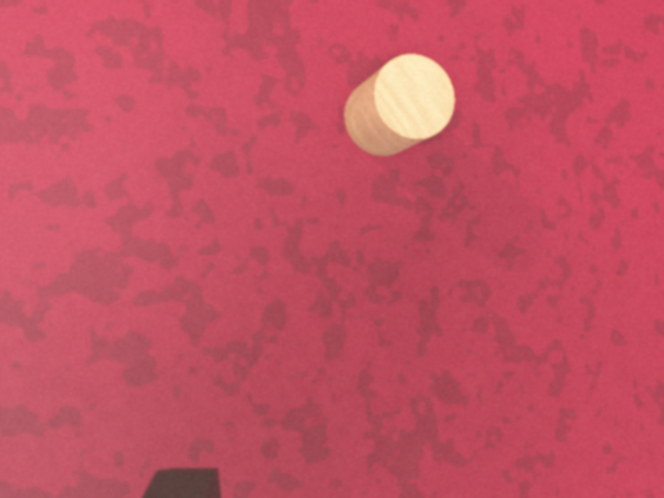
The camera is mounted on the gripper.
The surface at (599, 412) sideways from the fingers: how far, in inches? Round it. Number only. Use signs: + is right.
2
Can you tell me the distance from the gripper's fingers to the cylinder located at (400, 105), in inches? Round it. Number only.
8
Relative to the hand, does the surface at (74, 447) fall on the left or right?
left
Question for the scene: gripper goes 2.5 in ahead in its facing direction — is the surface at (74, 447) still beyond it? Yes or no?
yes
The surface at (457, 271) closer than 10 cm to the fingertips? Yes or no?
no
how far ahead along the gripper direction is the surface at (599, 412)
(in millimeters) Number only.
218
